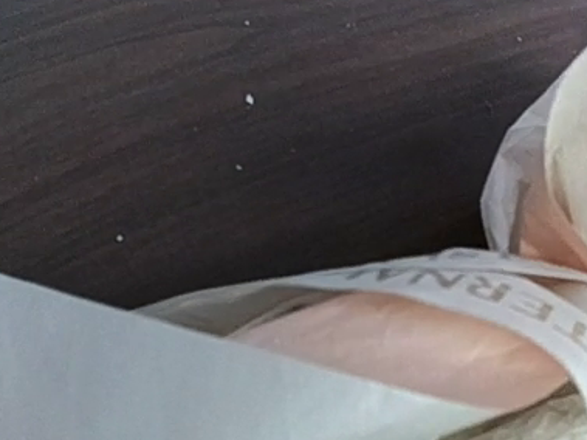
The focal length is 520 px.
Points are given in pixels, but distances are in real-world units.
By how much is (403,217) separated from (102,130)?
123 mm

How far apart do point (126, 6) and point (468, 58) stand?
0.174 meters

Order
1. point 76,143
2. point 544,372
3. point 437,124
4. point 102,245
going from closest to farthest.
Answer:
point 544,372 → point 102,245 → point 76,143 → point 437,124

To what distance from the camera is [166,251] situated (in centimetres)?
17.4

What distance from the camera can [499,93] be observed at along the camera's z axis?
9.23 inches

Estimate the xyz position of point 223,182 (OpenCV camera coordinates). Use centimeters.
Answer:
(-2.6, -1.4, 19.0)

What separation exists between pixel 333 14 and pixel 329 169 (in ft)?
0.333

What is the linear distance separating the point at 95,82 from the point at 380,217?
135 millimetres

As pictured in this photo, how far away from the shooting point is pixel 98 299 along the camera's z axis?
0.163 metres

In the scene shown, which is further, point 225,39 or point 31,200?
point 225,39

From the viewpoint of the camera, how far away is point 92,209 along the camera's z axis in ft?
0.591

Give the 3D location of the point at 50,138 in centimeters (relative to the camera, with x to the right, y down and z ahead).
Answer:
(-9.9, -3.5, 19.6)

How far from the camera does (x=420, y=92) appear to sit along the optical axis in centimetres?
22.7

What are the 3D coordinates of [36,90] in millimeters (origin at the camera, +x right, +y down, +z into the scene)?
(-114, -59, 209)

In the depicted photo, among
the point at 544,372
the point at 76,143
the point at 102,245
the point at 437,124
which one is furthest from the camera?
the point at 437,124

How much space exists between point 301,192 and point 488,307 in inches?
4.78

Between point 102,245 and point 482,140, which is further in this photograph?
point 482,140

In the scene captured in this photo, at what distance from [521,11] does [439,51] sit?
0.086 m

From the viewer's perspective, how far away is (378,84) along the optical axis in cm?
22.7

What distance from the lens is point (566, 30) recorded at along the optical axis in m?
0.279

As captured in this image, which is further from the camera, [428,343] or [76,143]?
[76,143]

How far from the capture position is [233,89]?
0.711 feet

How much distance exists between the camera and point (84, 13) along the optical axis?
0.240 metres
